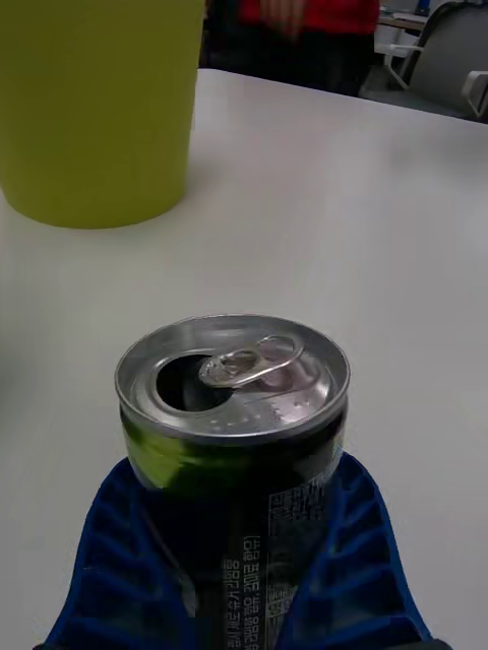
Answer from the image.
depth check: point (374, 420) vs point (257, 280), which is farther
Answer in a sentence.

Of point (374, 420) and point (257, 280), the camera is farther from point (257, 280).

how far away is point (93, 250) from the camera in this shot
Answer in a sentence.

Looking through the camera, point (93, 250) is about 11.5 inches away.

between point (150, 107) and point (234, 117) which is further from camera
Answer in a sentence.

From the camera's viewpoint, the farther of point (150, 107) and point (234, 117) is point (234, 117).

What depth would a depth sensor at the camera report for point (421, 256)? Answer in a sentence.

Seen from the camera, point (421, 256) lies at a depth of 13.3 inches.

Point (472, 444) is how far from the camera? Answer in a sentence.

The distance between the lens and point (472, 444) is 8.3 inches.

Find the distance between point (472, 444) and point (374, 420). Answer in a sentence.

From point (472, 444) to point (374, 420) it is 2.1 inches.

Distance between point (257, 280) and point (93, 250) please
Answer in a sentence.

The distance from point (257, 280) to point (93, 250) is 4.8 inches.

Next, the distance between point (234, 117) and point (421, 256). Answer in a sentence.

The actual distance between point (234, 117) and point (421, 256) is close to 13.7 inches.

